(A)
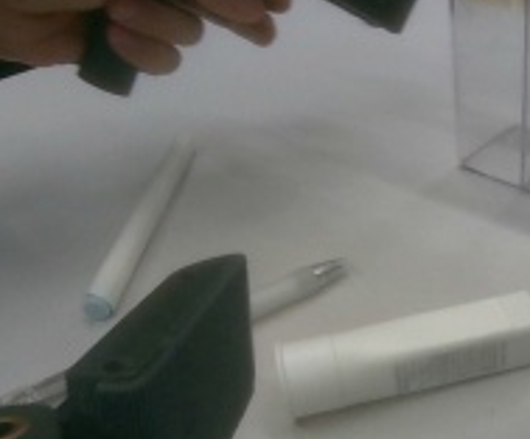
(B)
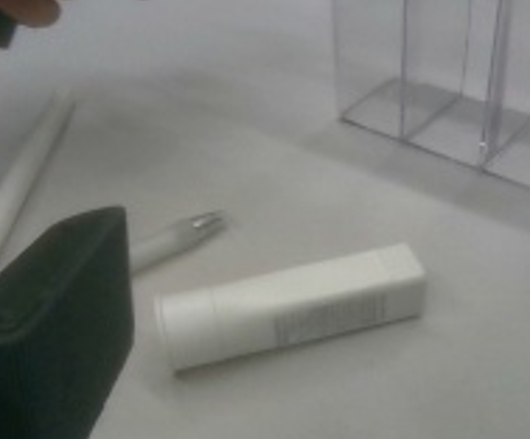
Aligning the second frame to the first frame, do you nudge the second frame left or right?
Right
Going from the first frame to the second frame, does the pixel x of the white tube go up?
No
